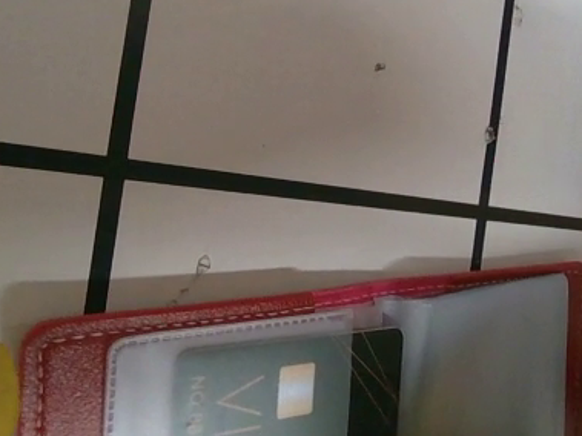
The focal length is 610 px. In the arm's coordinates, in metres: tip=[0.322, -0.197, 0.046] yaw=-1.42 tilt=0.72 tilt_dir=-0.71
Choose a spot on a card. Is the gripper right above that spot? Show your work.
Card: pixel (278, 412)
Going straight down, the gripper lands at: (223, 322)
Offset right in the picture ~ 0.011 m
Offset up in the picture ~ -0.020 m
Picture right, in the arm's axes = (cos(yaw), sin(yaw)) = (cos(-1.42), sin(-1.42)) = (0.150, -0.989)
Picture up, in the arm's axes = (-sin(yaw), cos(yaw)) = (0.989, 0.150)
Move = offset right * picture right + offset up * picture up = 0.011 * (0.150, -0.989) + (-0.020) * (0.989, 0.150) = (-0.018, -0.014) m
Target = tip + move = (0.322, -0.197) + (-0.018, -0.014) = (0.304, -0.211) m
Distance to move = sqrt((-0.018)**2 + (-0.014)**2) = 0.023 m
Lined up (within 0.02 m)? 0.023 >= 0.02, so no
